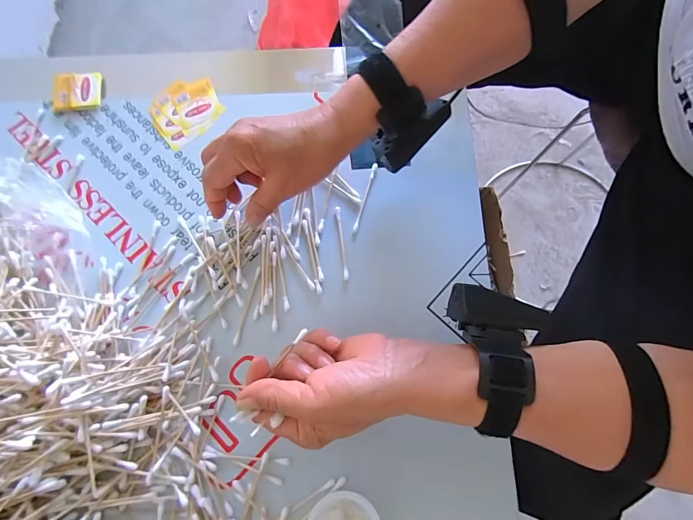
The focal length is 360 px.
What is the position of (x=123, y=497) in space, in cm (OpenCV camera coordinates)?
(-17.5, 18.6, 28.5)

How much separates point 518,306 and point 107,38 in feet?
4.226

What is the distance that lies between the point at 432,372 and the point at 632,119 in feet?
1.255

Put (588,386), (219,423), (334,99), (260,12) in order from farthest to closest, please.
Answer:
(260,12) → (219,423) → (334,99) → (588,386)

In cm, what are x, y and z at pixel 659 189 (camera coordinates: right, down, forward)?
(31.5, -7.1, 36.6)

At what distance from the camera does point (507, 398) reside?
0.765 feet

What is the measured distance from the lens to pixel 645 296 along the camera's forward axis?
358mm

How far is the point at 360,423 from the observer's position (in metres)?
0.236

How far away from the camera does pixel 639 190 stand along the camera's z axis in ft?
1.228

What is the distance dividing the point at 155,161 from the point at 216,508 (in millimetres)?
319

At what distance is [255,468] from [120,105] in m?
0.382

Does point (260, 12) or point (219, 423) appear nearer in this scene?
point (219, 423)

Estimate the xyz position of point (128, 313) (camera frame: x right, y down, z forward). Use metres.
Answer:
(-0.196, 0.048, 0.327)

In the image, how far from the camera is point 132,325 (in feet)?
1.068

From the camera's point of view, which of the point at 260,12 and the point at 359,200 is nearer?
the point at 359,200

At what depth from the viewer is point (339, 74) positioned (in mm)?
391

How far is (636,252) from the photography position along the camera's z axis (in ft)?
1.221

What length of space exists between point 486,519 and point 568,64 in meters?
0.466

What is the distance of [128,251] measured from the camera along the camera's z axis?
34.6cm

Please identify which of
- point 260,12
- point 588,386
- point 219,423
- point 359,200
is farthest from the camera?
point 260,12

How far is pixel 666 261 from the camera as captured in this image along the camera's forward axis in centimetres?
35.8

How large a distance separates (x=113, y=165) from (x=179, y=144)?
6.9cm
